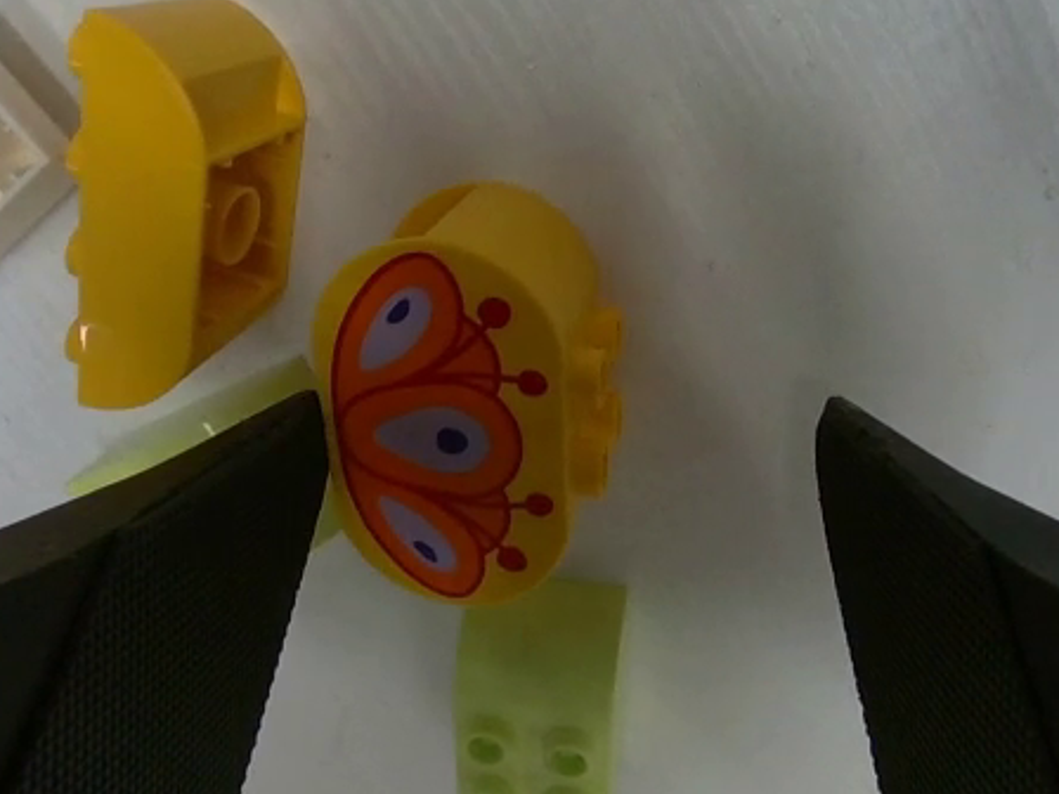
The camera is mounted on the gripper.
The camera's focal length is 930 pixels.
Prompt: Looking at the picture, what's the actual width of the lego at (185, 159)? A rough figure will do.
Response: 0.03 metres

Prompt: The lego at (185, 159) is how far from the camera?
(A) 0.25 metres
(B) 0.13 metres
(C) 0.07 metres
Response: B

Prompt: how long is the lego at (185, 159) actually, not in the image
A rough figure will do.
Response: 0.06 metres

